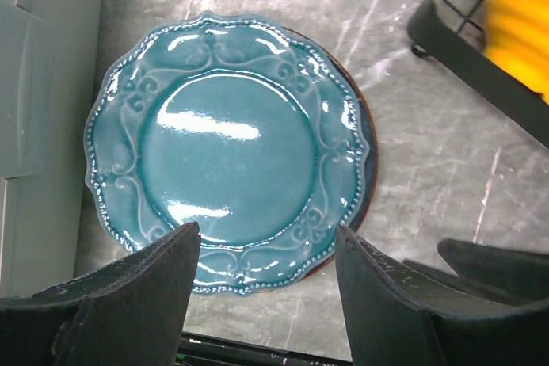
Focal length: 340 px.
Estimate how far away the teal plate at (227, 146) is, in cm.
24.1
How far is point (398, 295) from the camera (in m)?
0.07
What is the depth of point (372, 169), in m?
0.25
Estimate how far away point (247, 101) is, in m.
0.26
